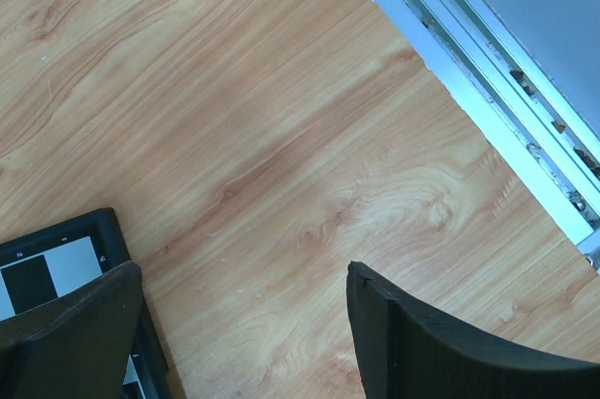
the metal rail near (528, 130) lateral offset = 7 inches right
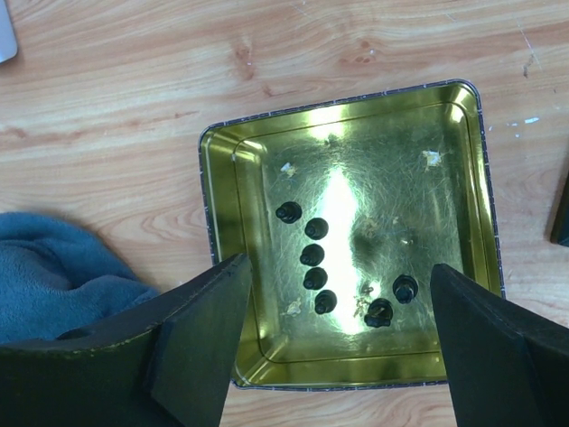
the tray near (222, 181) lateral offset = 3 inches left
